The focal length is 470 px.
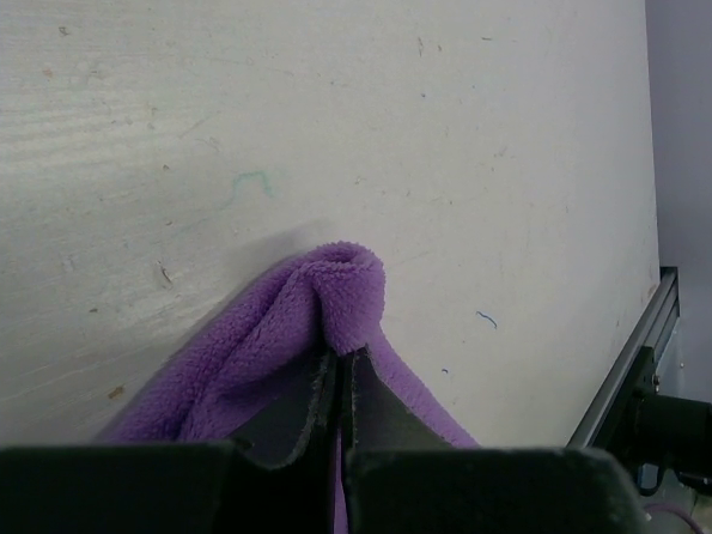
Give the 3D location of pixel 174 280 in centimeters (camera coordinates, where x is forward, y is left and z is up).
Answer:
(11.9, 4.6, -0.3)

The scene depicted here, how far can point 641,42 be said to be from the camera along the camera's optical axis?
48.5 cm

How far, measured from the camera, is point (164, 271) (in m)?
0.12

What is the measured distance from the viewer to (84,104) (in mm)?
104

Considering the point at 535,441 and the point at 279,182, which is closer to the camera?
the point at 279,182

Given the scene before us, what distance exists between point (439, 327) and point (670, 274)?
56.0 cm

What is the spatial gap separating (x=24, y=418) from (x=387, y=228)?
0.407 ft

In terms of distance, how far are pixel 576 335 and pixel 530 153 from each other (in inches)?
5.76

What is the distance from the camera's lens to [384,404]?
93 millimetres

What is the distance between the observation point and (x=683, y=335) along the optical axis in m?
0.64

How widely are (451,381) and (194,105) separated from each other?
0.516 ft

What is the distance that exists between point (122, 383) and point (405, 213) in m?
0.12

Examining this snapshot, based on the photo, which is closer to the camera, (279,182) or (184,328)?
(184,328)

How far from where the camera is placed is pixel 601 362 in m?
0.39

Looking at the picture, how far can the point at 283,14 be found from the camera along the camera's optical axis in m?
0.14

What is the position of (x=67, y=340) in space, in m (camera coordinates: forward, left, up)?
(0.102, 0.062, -0.016)

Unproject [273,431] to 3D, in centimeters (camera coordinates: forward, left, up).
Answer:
(8.0, 1.4, -2.8)

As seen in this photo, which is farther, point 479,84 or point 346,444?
point 479,84

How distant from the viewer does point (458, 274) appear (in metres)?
0.22

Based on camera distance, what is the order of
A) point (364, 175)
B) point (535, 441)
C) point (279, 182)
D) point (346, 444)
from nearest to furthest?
point (346, 444)
point (279, 182)
point (364, 175)
point (535, 441)

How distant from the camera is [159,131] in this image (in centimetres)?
11.6

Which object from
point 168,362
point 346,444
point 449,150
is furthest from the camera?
point 449,150

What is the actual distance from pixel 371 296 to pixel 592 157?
31.7cm
